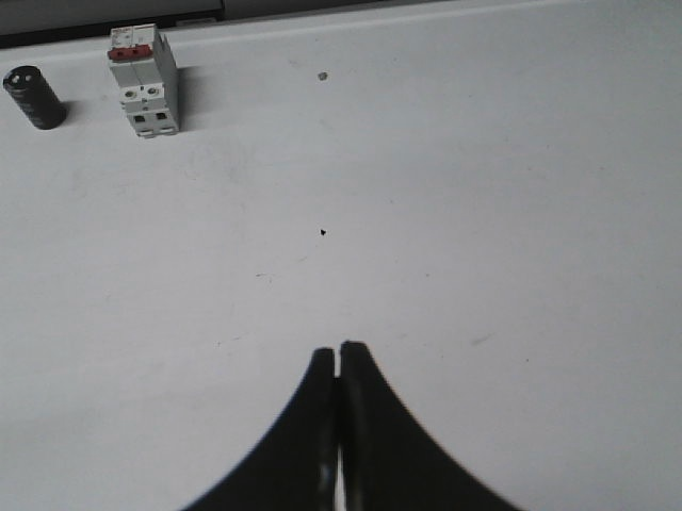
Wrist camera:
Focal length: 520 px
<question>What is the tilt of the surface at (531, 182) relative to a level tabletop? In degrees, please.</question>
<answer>approx. 0 deg</answer>
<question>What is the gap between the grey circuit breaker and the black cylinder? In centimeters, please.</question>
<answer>approx. 6.3 cm</answer>
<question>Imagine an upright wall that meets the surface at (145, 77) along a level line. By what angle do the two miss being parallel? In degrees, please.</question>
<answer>approx. 2 deg</answer>
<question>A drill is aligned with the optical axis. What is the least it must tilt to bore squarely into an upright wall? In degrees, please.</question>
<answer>approx. 61 deg</answer>
